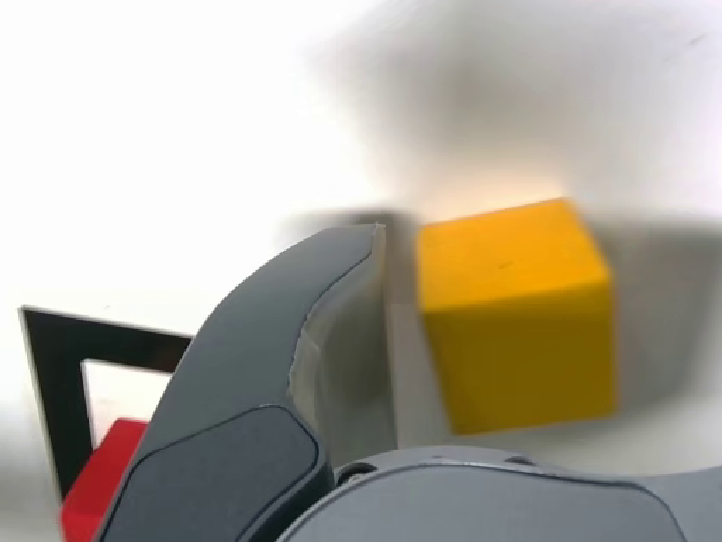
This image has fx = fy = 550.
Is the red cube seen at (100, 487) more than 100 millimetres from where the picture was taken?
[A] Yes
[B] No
A
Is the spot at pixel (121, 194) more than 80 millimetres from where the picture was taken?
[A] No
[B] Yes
B
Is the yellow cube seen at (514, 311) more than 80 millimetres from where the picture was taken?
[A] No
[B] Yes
B
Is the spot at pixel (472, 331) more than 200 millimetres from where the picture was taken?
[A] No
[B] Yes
A
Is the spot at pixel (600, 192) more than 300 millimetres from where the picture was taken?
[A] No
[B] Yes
A
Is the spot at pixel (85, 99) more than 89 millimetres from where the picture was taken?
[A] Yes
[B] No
A
